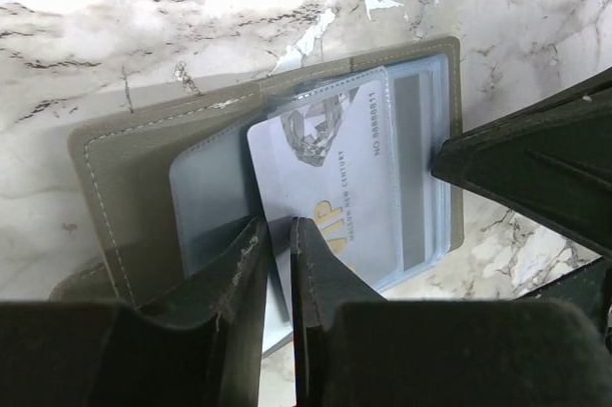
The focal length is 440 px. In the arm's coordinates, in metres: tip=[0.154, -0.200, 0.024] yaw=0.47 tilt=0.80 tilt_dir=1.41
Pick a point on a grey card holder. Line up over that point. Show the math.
Grey card holder: at (126, 147)
Spot straight below the gripper: (277, 224)
Gap right in the picture ≈ -0.045 m
Gap up in the picture ≈ 0.031 m
Picture right, in the arm's axes = (cos(yaw), sin(yaw)) = (cos(0.47), sin(0.47)) = (0.892, 0.453)
Picture up, in the arm's axes = (-sin(yaw), cos(yaw)) = (-0.453, 0.892)
Move = gap right × picture right + gap up × picture up = -0.045 × (0.892, 0.453) + 0.031 × (-0.453, 0.892) = (-0.054, 0.007) m
New position = tip + move = (0.154, -0.200) + (-0.054, 0.007) = (0.100, -0.193) m
Length of the move = √((-0.054)² + 0.007²) = 0.054 m
Lined up before moving (within 0.02 m)? 0.054 ≥ 0.02, so no
